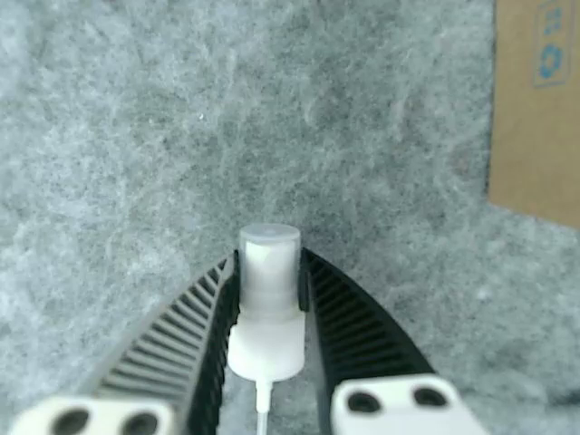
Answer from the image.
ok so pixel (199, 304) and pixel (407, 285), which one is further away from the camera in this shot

Pixel (407, 285)

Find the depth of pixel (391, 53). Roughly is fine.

11 centimeters

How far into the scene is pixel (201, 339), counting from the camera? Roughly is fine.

9 centimeters

